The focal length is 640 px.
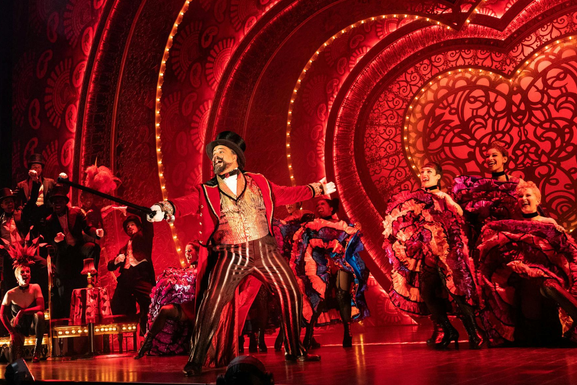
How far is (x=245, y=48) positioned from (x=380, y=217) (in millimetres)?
2959

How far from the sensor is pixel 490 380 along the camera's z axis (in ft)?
9.24

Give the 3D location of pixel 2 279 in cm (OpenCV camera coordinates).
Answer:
(-343, 104, 769)

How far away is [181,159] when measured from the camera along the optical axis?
8.85m

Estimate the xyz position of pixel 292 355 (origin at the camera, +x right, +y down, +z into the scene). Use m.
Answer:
(0.03, 1.11, 4.34)

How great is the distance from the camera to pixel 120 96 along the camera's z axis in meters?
8.26

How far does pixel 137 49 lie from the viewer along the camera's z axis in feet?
27.1

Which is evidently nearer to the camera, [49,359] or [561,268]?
[561,268]

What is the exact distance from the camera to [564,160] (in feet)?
23.9

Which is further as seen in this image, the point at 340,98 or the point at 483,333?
the point at 340,98

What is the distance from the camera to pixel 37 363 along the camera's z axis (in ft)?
20.7

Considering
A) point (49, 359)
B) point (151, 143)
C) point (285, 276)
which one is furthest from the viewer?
point (151, 143)

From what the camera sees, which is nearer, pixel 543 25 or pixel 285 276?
pixel 285 276

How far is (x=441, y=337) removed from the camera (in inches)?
208

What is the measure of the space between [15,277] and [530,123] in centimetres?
631

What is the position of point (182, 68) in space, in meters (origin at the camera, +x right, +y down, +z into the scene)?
(-1.43, -1.67, 8.59)

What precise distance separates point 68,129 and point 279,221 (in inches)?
129

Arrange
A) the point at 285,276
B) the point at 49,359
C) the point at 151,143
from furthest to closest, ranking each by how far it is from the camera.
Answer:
the point at 151,143
the point at 49,359
the point at 285,276

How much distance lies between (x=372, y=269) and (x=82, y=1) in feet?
16.7

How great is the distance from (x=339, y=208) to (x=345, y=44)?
7.45 feet

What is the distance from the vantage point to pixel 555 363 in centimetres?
347

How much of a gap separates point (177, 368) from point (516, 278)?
2.66 metres

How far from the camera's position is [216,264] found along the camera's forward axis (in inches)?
165
